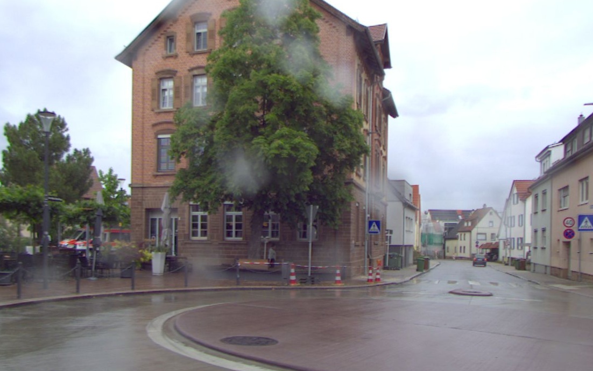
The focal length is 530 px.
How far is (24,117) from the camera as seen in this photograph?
45.5 m

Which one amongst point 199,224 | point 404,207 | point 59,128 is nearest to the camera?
point 199,224

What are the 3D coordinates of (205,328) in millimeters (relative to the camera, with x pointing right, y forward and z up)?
(-1301, 7326, -1952)

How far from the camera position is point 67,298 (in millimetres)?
13022

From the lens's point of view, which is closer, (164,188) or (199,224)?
(164,188)

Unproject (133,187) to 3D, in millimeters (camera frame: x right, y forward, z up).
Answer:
(-9765, 31037, -89)

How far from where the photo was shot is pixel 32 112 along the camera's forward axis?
156 ft

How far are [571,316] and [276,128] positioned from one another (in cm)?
2083

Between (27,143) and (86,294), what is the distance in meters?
35.9

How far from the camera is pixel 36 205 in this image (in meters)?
17.6

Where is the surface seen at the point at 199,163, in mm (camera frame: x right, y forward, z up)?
(-4360, 23423, 931)

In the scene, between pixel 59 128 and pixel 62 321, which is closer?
pixel 62 321

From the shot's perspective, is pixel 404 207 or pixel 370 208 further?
pixel 404 207

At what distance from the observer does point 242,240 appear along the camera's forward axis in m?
29.1

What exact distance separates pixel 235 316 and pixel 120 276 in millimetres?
11137

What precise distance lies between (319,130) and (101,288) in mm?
12150

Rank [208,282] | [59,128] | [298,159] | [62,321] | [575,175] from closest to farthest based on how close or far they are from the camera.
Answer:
1. [62,321]
2. [208,282]
3. [298,159]
4. [575,175]
5. [59,128]

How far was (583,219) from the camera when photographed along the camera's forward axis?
25569 mm

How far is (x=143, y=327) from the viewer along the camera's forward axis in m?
7.71

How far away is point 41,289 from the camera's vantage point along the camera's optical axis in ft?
43.1

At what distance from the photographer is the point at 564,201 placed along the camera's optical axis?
34.3 meters

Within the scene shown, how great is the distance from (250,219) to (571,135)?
2226 centimetres

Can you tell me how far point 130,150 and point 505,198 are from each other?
58028mm
